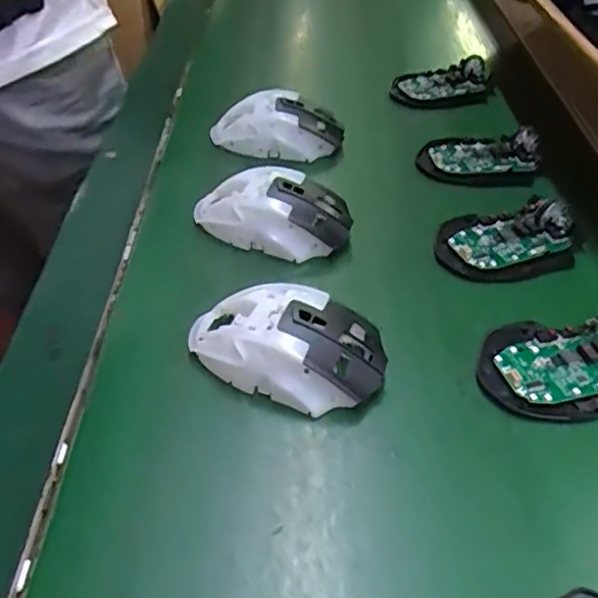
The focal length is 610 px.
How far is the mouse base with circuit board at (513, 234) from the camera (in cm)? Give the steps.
Opposite edges: (436, 260), (574, 224)
True span ≈ 10.2 cm
Span in the image = √((574 - 436)² + (260 - 224)²) = 143 px
Distance = focal length · true span / span in the image = 610 · 10.2 / 143 = 43.5 cm
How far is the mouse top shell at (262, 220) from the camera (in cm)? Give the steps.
Opposite edges: (196, 202), (348, 241)
True span ≈ 11.1 cm
Span in the image = √((348 - 196)² + (241 - 202)²) = 157 px
Distance = focal length · true span / span in the image = 610 · 11.1 / 157 = 43.1 cm
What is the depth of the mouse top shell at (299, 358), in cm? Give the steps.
Opposite edges: (198, 317), (383, 385)
True span ≈ 11.2 cm
Span in the image = √((383 - 198)² + (385 - 317)²) = 197 px
Distance = focal length · true span / span in the image = 610 · 11.2 / 197 = 34.7 cm
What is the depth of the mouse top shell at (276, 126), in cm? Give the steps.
Opposite edges: (210, 128), (343, 141)
True span ≈ 11.2 cm
Span in the image = √((343 - 210)² + (141 - 128)²) = 134 px
Distance = focal length · true span / span in the image = 610 · 11.2 / 134 = 51.0 cm
